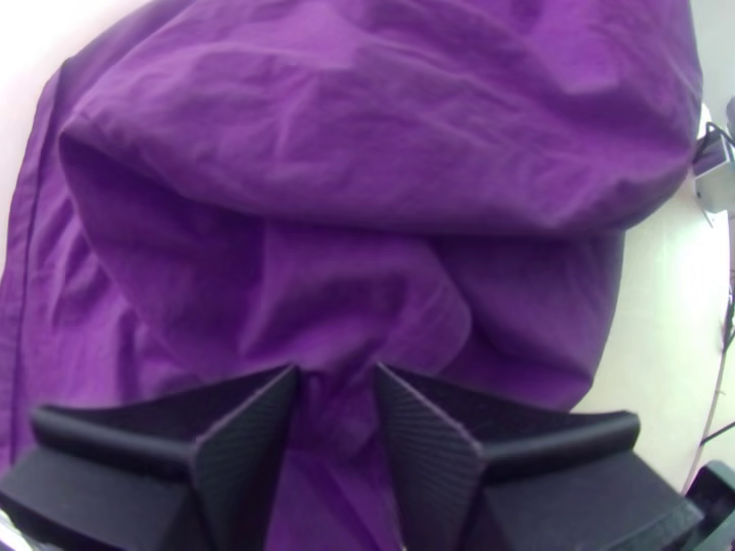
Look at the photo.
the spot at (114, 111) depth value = 8.2 cm
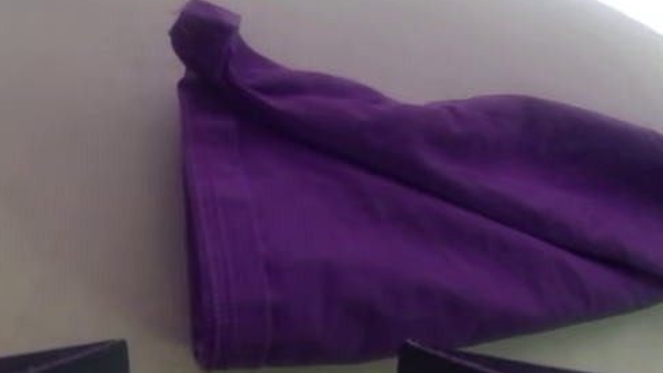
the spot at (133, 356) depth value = 16.4 cm
